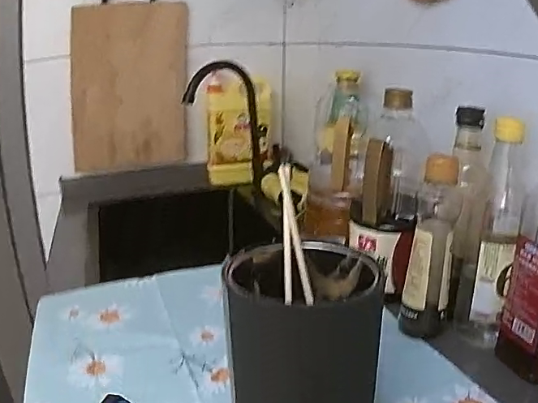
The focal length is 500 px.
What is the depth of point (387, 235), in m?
0.579
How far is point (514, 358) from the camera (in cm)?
48.7
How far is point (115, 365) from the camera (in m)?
0.468
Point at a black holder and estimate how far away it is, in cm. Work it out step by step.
Position in the image: (304, 366)
Edge pixels: (231, 375), (377, 368)
Size in pixels = sqrt((377 - 231)**2 + (375 - 368)**2) = 146 px
Physical size ~ 9.5 cm
Depth = focal length * physical size / size in pixels = 500 * 9.5 / 146 = 32.5 cm
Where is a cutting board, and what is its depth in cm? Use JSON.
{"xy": [128, 48], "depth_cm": 91.5}
